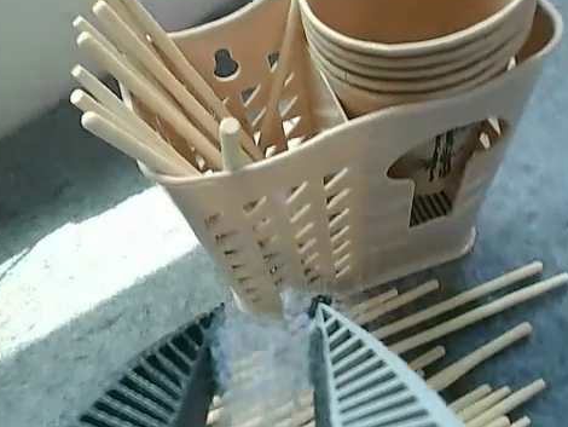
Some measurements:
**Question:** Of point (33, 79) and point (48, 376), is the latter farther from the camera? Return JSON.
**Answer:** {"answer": false}

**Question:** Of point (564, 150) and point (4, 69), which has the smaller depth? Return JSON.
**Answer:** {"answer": "point (564, 150)"}

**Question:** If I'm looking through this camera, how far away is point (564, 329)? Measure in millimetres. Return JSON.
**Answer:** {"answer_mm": 285}

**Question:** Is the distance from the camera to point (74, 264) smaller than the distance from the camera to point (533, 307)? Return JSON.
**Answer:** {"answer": false}

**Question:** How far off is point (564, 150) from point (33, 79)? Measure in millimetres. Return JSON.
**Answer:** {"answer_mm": 369}

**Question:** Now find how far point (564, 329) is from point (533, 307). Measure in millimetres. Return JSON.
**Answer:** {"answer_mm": 17}

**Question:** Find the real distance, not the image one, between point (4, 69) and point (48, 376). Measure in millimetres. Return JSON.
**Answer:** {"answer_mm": 223}

